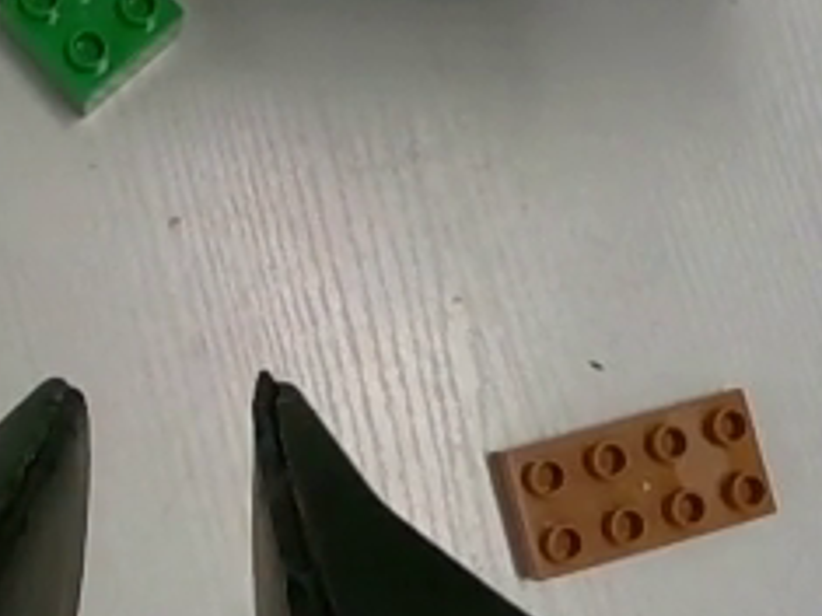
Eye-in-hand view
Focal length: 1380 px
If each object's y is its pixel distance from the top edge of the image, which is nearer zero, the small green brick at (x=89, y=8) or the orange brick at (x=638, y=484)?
the small green brick

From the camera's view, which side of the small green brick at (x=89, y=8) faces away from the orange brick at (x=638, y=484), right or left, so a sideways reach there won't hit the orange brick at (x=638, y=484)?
left

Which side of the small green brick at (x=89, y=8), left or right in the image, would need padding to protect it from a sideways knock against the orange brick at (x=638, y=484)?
right

